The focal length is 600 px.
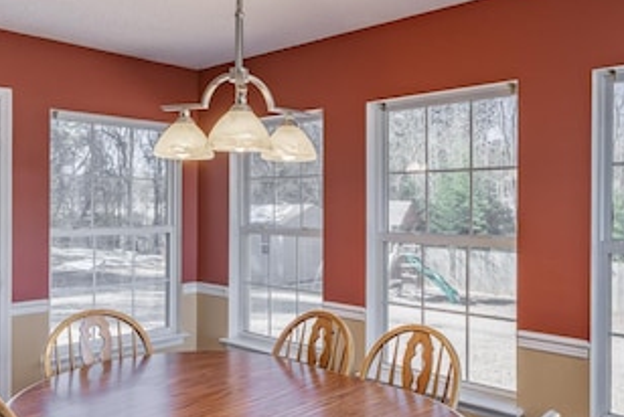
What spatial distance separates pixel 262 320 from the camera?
13.3ft

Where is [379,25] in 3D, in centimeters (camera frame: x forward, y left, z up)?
(330, -38, 97)

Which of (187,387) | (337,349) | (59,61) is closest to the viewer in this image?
(187,387)

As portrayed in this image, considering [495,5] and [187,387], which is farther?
[495,5]

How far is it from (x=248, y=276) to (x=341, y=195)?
3.51 feet

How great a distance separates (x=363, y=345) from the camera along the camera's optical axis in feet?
10.8

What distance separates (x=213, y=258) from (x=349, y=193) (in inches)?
53.0

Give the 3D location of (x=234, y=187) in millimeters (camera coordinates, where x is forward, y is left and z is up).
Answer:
(4186, 514, 132)

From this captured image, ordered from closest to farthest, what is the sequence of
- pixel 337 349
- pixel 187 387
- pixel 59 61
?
1. pixel 187 387
2. pixel 337 349
3. pixel 59 61

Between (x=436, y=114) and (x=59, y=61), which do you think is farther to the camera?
(x=59, y=61)

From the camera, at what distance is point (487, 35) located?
2842mm

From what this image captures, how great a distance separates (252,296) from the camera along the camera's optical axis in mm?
4136

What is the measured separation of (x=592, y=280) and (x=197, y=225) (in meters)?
2.84

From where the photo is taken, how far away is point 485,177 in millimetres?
2899

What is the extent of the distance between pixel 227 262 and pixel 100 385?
6.13 ft

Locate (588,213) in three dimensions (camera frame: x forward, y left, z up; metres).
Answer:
(2.45, -1.17, -0.02)

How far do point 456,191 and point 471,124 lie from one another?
34 centimetres

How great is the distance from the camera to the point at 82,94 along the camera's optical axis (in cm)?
390

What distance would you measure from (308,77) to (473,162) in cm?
122

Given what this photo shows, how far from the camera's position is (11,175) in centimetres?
358

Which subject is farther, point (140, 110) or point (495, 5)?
point (140, 110)

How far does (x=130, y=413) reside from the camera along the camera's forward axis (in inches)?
79.6

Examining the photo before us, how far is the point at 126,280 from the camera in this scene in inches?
163
